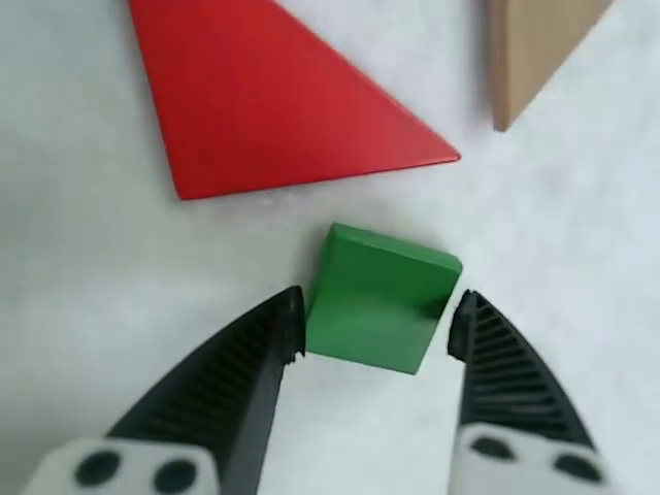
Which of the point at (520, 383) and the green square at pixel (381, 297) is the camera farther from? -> green square at pixel (381, 297)
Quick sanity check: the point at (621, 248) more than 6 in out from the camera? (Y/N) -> N
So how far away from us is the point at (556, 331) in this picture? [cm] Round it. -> 13
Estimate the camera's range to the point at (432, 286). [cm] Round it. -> 11
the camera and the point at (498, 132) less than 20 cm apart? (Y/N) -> Y
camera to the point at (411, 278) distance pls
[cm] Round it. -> 11
